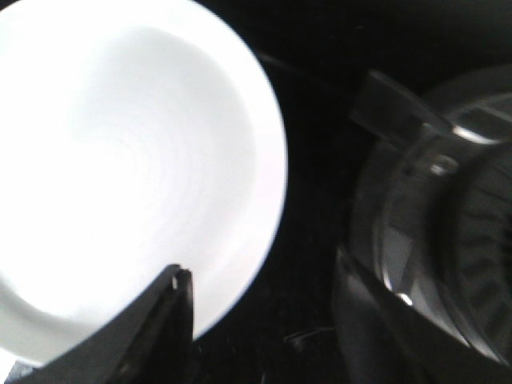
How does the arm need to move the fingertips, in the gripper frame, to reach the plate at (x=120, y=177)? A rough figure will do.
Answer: 0.07 meters left, then 0.00 meters up, then 0.10 meters forward.
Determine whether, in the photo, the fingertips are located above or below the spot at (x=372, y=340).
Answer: Above.
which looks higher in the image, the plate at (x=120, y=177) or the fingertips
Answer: The plate at (x=120, y=177).
